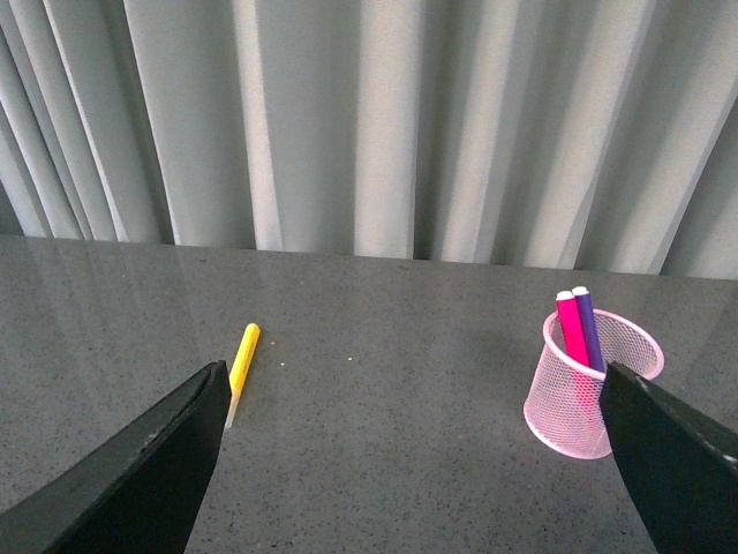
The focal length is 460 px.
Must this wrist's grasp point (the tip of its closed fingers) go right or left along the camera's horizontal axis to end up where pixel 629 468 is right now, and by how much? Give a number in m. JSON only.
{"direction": "right", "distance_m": 0.042}

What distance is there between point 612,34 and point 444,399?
43.8 cm

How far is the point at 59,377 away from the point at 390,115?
449 millimetres

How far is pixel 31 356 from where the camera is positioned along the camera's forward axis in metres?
0.465

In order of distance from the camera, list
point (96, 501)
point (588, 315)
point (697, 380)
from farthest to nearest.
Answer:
point (697, 380)
point (588, 315)
point (96, 501)

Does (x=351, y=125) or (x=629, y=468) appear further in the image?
(x=351, y=125)

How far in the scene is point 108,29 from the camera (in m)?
0.544

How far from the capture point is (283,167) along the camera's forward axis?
0.598 meters

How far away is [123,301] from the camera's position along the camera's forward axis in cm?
55.2

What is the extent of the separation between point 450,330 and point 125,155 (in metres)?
0.487

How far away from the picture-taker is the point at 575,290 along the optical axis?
1.193ft

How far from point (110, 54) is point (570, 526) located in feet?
2.249

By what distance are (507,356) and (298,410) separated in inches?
9.05

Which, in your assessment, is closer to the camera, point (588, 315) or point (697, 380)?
point (588, 315)

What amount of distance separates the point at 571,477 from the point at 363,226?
40.8cm

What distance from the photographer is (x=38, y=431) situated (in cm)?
38.5

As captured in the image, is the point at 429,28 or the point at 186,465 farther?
the point at 429,28

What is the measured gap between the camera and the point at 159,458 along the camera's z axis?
7.2 cm

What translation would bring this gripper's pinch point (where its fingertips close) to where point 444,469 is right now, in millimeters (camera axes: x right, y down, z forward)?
(52, 128, 268)

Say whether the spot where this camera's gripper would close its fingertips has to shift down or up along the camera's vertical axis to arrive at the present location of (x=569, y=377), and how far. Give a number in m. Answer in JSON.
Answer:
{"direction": "down", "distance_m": 0.051}

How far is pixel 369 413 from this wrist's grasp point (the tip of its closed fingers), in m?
0.329

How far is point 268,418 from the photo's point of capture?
0.406m

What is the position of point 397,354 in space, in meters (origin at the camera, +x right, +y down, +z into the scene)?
(0.030, 0.075, 0.487)

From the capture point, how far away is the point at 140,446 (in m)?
0.071

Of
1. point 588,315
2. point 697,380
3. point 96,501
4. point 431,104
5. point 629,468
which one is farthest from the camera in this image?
point 431,104

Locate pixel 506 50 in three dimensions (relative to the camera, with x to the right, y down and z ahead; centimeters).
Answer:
(15.3, -25.9, 50.6)

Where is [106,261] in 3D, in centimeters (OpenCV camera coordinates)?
(-36.1, -3.1, 63.0)
